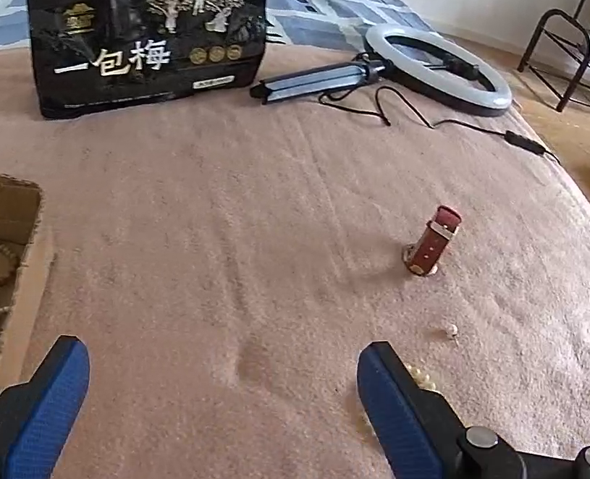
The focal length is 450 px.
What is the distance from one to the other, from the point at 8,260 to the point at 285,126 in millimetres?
289

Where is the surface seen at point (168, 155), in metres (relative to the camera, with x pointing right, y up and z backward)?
(-0.108, 0.072, -0.369)

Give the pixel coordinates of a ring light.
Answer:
(435, 70)

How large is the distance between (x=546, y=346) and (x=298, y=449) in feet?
0.795

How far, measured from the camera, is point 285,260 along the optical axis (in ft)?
1.074

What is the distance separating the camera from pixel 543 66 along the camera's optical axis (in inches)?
77.79

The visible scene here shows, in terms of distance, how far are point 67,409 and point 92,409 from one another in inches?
6.03

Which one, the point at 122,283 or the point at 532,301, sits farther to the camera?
the point at 532,301

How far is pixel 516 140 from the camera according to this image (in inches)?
22.06

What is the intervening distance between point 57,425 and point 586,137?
205.0cm

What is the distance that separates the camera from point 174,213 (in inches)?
12.92

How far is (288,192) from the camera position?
376 millimetres

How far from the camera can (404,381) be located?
97mm

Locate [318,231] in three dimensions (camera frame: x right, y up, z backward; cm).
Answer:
(1.9, 0.7, -35.5)

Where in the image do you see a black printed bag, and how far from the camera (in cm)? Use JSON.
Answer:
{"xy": [145, 45], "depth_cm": 37.3}

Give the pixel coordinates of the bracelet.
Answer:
(424, 379)

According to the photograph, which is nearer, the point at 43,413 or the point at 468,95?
the point at 43,413

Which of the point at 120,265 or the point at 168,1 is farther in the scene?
the point at 168,1

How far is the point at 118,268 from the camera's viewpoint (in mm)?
284

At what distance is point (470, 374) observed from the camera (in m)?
0.303
